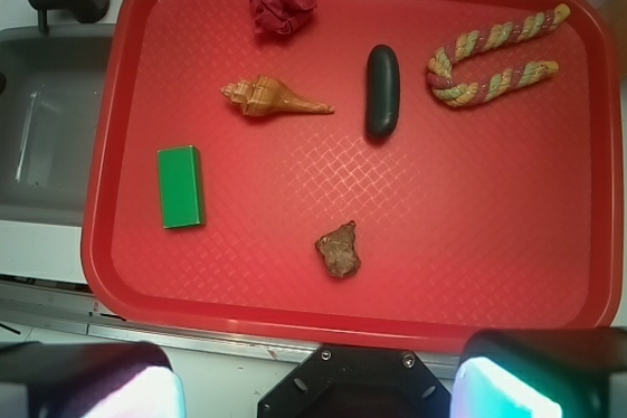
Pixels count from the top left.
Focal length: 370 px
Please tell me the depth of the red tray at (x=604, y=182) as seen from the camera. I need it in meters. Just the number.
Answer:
0.285
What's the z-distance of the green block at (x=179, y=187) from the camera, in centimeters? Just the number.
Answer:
30.0
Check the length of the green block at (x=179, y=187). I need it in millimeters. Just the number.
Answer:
66
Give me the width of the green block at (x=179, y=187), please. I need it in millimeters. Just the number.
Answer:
35
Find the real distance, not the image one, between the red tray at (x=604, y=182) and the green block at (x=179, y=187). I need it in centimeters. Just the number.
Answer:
34.8
